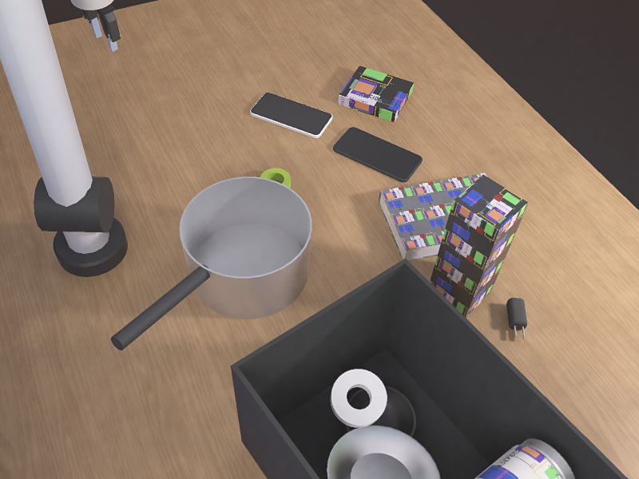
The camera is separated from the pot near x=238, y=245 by 4 ft.
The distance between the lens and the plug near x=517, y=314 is 3 ft.
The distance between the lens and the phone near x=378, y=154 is 4 ft.
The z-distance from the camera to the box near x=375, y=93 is 4 ft.
